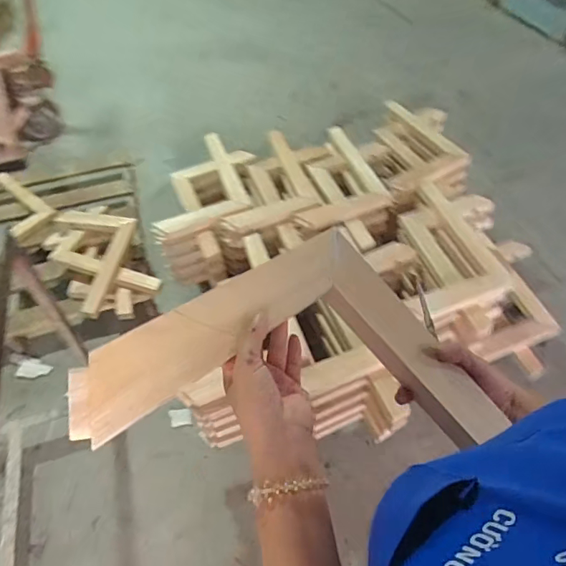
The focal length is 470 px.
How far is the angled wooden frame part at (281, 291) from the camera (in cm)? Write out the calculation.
Edges: (68, 422), (508, 422)
Physical size ≈ 41.5 cm
Apparent size = 508 - 68 = 440 px
Distance from the camera = focal length * physical size / apparent size = 470 * 41.5 / 440 = 44.3 cm
